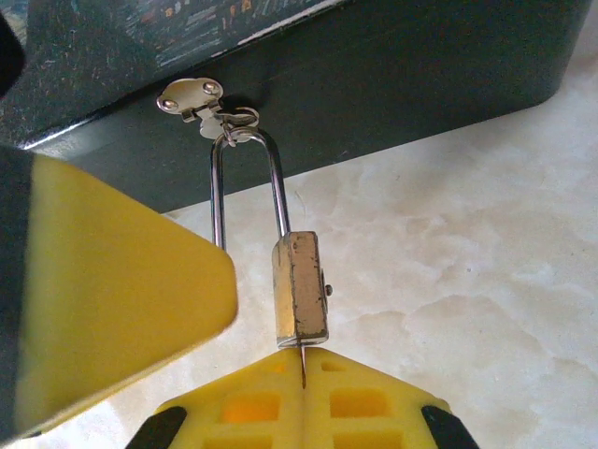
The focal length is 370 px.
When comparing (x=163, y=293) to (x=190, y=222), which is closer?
(x=163, y=293)

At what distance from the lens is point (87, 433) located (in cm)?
19.8

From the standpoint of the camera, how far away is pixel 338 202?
0.17m

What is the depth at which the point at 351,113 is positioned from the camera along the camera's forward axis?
13.8 cm

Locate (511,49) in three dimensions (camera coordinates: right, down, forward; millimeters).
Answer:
(67, -56, 114)

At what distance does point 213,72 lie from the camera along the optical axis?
10.9 cm

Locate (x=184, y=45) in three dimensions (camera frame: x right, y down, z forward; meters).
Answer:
(-0.035, -0.056, 0.111)

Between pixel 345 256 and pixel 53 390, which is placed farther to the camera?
pixel 345 256

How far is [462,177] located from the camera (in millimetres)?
152

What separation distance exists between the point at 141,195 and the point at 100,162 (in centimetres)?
3.6

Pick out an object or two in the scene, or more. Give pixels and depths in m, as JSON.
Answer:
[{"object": "key", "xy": [303, 363], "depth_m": 0.080}]

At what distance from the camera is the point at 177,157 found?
156mm

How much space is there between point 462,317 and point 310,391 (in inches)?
3.63

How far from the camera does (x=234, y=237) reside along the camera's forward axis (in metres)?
0.19

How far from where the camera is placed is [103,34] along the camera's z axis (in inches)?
5.19

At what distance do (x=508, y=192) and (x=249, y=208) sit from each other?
4.68 inches

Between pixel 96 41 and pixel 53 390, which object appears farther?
pixel 96 41
